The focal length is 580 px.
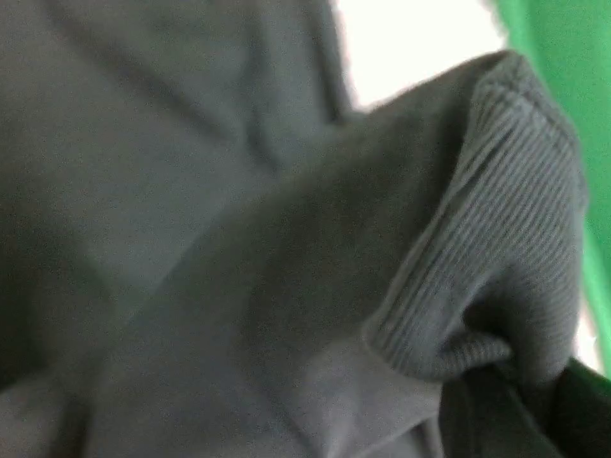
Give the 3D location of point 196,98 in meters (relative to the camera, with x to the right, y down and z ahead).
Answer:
(-0.068, -0.081, 0.359)

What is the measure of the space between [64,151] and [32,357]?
0.354 feet

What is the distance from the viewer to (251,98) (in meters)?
0.381

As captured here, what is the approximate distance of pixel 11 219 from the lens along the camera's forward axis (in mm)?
279

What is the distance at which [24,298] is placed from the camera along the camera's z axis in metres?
0.274

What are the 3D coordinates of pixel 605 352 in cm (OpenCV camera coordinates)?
(26.8, 11.0, 52.2)

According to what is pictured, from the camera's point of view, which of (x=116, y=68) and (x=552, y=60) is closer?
(x=116, y=68)

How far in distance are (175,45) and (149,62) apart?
0.072ft

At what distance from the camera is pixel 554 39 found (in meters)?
0.500

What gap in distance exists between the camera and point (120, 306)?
0.297 m

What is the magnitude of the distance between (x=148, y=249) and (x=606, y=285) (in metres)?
0.413

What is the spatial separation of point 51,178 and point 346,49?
0.238 metres

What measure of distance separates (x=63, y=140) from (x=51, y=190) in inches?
1.22

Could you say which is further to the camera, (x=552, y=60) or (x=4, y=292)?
(x=552, y=60)

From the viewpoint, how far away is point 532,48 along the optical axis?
1.692ft

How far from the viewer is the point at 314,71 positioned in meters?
0.414

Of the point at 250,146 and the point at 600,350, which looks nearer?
the point at 250,146

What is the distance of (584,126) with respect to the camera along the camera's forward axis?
0.503 m

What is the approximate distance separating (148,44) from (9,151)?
0.109 m

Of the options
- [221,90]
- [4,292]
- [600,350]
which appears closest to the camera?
[4,292]

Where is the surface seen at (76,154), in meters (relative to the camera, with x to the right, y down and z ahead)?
(-0.124, -0.040, 0.310)

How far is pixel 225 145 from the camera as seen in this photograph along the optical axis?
0.362m

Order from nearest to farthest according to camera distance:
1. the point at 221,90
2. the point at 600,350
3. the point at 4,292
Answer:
1. the point at 4,292
2. the point at 221,90
3. the point at 600,350
